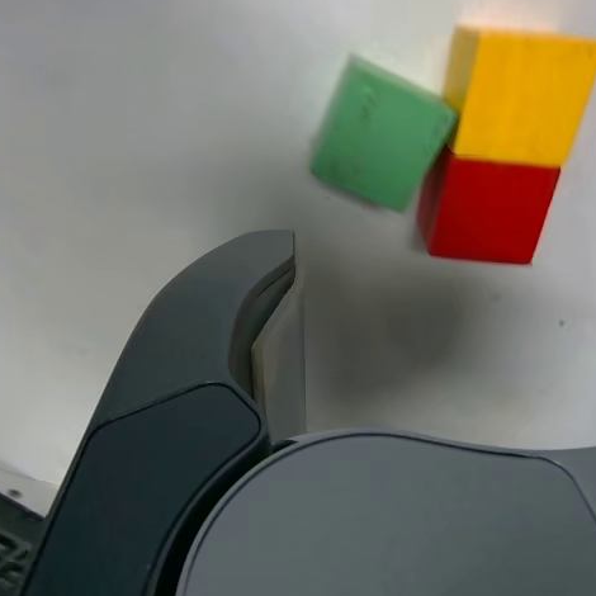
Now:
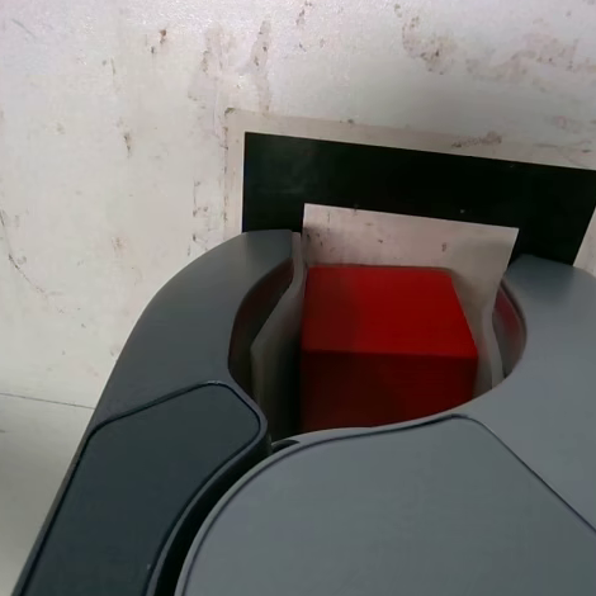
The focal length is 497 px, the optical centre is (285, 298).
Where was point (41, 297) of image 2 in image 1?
out of view
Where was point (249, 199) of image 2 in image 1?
out of view
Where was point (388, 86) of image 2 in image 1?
out of view
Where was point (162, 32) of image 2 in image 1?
out of view
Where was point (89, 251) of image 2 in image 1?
out of view
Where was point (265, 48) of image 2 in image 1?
out of view
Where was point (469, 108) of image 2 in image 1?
out of view
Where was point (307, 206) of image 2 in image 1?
out of view
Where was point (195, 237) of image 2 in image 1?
out of view
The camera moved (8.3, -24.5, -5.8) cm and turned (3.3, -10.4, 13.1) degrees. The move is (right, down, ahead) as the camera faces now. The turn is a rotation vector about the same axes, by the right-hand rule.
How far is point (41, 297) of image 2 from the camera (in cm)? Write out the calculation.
Match in image 1: out of view, so can't triangulate
Estimated depth ≈ 17.0 cm
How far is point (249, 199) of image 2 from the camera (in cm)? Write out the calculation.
Match in image 1: out of view, so can't triangulate
Estimated depth ≈ 14.4 cm
